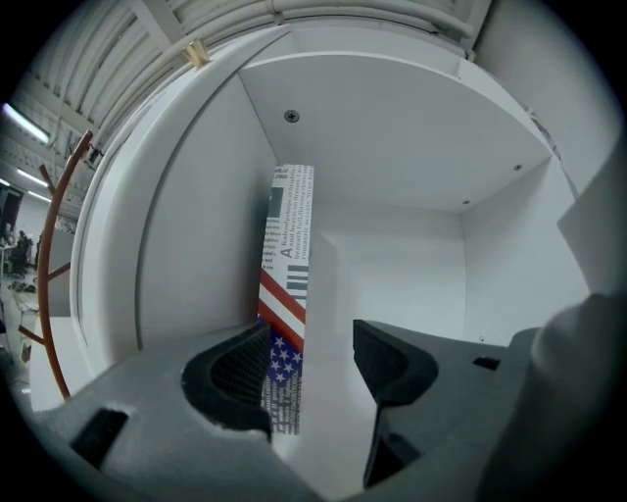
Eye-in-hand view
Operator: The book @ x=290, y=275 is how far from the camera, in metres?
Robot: 0.107
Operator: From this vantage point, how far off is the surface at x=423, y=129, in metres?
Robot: 0.103
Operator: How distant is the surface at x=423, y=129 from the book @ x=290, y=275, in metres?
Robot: 0.191
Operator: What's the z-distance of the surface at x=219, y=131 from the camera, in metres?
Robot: 0.076
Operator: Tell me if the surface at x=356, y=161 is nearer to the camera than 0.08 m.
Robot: No.
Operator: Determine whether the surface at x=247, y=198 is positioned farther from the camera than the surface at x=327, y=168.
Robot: No.
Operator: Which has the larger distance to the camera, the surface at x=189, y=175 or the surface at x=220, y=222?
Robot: surface at x=220, y=222
